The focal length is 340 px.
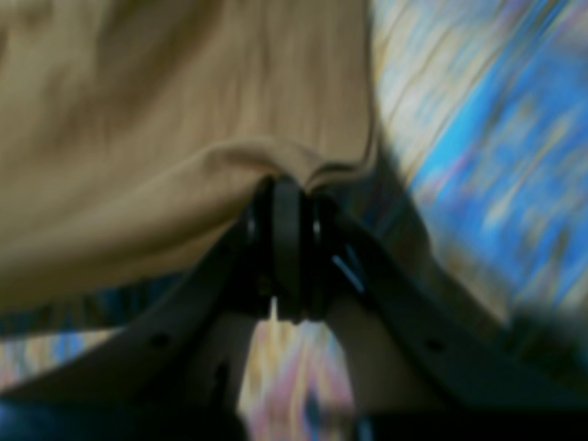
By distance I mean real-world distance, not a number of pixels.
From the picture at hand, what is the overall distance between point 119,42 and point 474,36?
0.226 m

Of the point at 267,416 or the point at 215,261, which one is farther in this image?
the point at 267,416

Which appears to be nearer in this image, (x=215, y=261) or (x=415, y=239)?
(x=215, y=261)

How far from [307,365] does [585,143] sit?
0.589ft

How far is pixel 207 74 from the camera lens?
21.5cm

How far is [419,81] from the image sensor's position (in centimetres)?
18.6

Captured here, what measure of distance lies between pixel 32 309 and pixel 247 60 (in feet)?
0.740

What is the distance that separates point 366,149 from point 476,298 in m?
0.096

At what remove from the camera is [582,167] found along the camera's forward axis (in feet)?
0.520

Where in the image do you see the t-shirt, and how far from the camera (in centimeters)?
(88, 154), 23.6 centimeters

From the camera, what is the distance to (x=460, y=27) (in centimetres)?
18.0

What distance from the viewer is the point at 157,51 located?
0.226m

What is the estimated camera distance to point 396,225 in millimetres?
183

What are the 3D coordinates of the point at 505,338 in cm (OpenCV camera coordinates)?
(10.3, 5.7, 16.2)

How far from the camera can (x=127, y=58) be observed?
0.759 feet

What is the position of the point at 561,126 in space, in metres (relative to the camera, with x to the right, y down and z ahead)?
(0.131, -0.046, 0.162)

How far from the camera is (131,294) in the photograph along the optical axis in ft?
0.703
